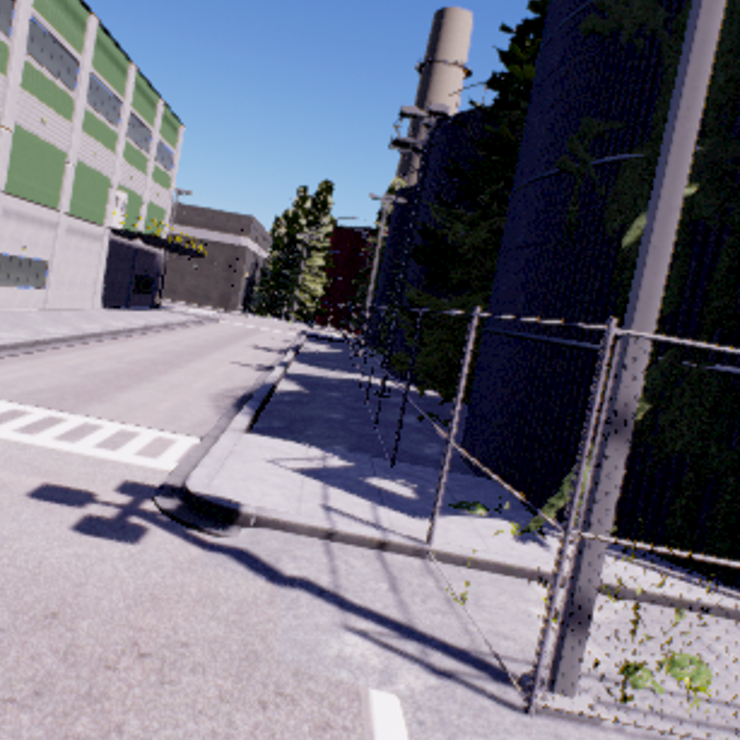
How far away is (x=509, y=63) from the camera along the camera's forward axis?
25687 mm

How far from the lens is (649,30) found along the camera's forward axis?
12845 mm

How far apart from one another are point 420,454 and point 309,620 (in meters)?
10.1

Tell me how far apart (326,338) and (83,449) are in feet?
167

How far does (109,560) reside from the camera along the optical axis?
7767 millimetres

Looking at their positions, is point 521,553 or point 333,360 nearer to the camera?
point 521,553

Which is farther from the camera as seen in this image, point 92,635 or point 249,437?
point 249,437

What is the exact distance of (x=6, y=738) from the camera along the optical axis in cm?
460

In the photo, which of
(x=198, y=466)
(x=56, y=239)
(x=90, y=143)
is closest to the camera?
(x=198, y=466)

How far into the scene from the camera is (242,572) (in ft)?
27.0

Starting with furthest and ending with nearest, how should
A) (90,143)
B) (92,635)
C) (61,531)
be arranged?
(90,143), (61,531), (92,635)

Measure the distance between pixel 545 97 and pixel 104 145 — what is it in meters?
33.7

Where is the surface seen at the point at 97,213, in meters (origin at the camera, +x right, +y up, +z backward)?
(-16.27, 9.30, -43.77)

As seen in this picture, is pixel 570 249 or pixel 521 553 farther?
pixel 570 249

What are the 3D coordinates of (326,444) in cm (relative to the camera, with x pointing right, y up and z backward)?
(-102, -159, -1656)

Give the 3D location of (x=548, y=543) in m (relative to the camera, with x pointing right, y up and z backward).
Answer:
(2.40, -2.41, -11.23)

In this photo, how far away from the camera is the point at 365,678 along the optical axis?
6.49m

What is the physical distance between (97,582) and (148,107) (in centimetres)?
4919

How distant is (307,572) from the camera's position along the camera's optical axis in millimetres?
8416

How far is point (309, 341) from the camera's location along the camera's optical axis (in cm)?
6045

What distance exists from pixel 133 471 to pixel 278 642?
17.8 feet

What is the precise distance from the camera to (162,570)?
7834 millimetres

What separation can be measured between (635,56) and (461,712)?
36.4 feet
